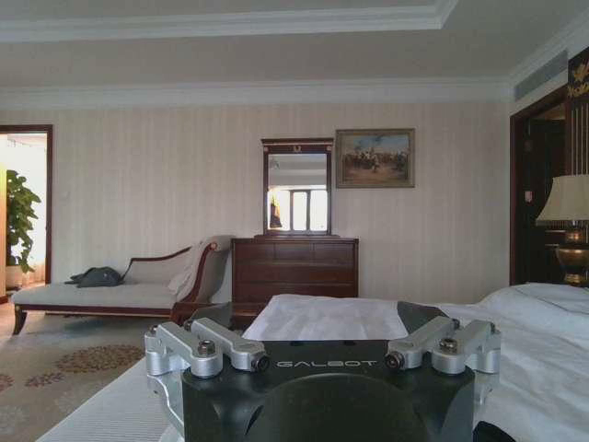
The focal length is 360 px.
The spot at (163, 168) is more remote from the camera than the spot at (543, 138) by 1.7 ft.
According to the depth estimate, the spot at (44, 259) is 13.4 ft from the camera.
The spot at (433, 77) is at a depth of 11.9 ft.
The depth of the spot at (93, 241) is 12.7 ft.
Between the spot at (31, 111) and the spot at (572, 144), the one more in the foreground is the spot at (572, 144).
